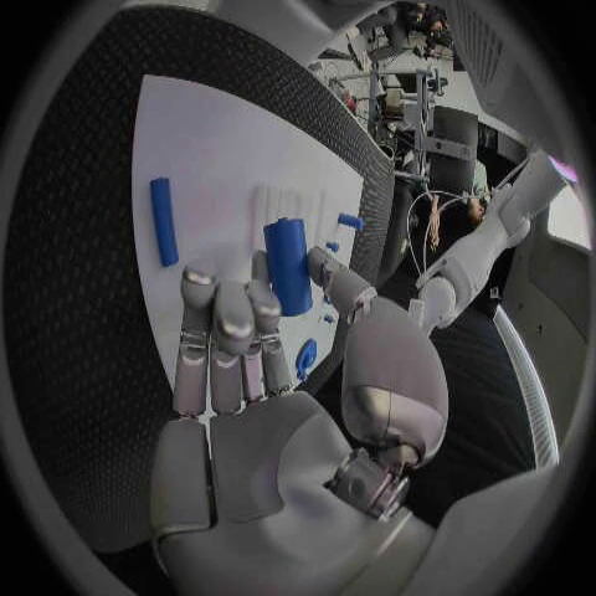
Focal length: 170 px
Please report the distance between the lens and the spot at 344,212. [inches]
roughly 11.5 inches
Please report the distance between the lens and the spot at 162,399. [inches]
roughly 5.3 inches
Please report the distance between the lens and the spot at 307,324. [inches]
roughly 12.4 inches
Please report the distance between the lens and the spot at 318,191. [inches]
roughly 8.7 inches
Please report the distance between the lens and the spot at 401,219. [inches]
roughly 43.1 inches
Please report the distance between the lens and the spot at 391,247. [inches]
roughly 46.6 inches
